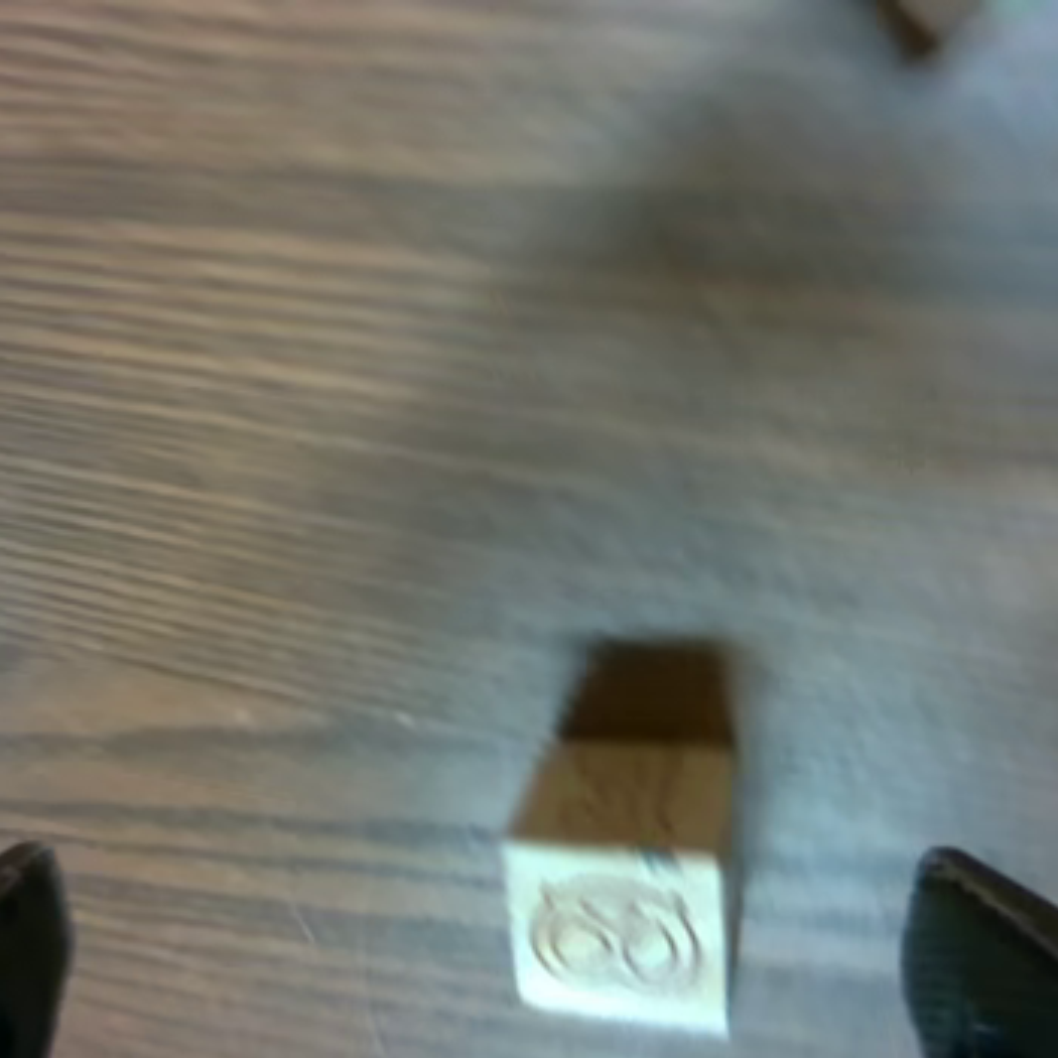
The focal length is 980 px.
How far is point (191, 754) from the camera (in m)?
0.188
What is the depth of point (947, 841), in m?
0.148
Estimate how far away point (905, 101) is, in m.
0.120
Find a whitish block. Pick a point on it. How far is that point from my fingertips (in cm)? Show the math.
Where the fingertips would meet: pixel (478, 900), depth: about 9.5 cm
Whitish block: pixel (621, 835), depth: about 13.3 cm
Forward = object depth - fingertip depth = 13.3 - 9.5 = 3.8 cm
Right of the fingertips: about 1.9 cm
Down from the fingertips: about 0.5 cm
Straight-line distance = sqrt(forward^2 + right^2 + down^2) = sqrt(3.8^2 + 1.9^2 + 0.5^2) = 4.3 cm
